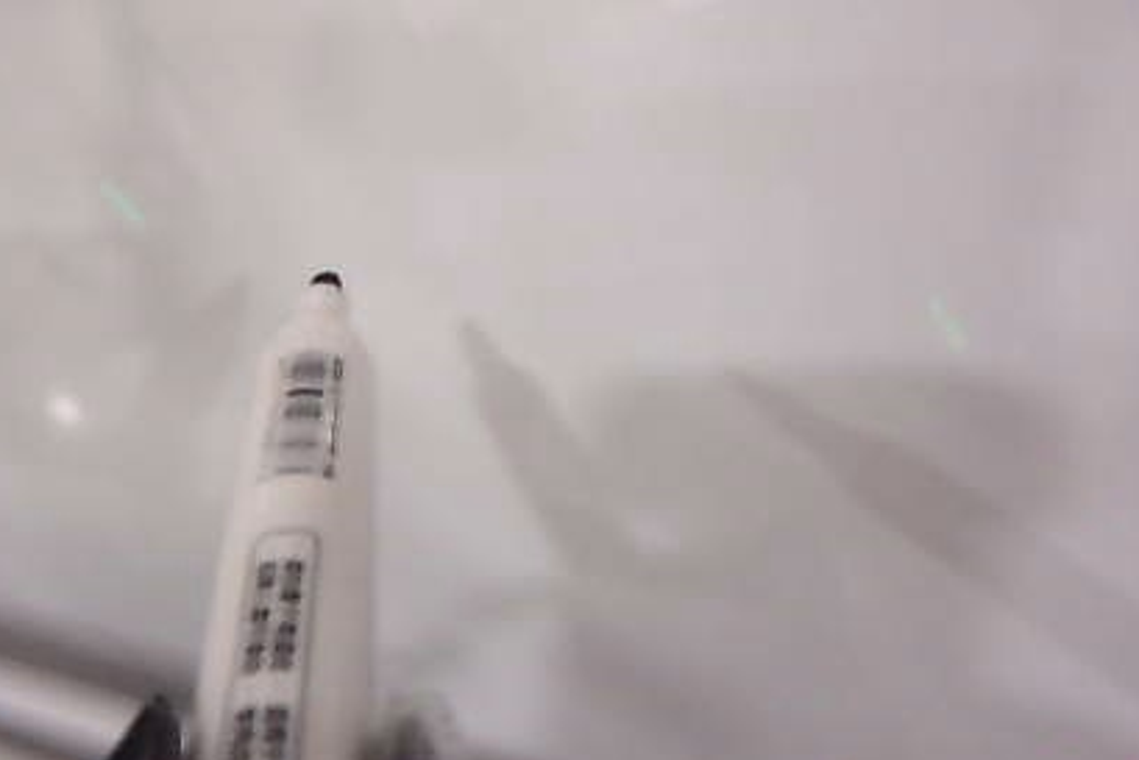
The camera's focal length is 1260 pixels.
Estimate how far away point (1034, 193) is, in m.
0.205
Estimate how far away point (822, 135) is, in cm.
21.4
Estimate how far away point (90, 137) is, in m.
0.269
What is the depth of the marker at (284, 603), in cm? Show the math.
Physical size ≈ 1.4 cm
Endpoints: (214, 600), (375, 608)
Size in the image = √((375 - 214)² + (608 - 600)²) = 161 px
Distance from the camera = focal length · physical size / size in the image = 1260 · 1.4 / 161 = 11.0 cm
